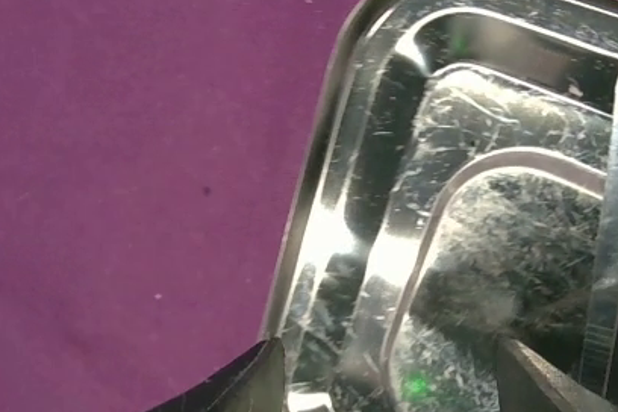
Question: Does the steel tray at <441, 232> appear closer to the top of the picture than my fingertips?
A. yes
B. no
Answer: A

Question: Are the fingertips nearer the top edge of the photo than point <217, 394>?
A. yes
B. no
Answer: A

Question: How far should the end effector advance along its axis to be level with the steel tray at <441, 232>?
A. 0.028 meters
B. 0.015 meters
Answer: A

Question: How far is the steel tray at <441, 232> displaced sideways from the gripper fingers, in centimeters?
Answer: right by 1.3 centimeters

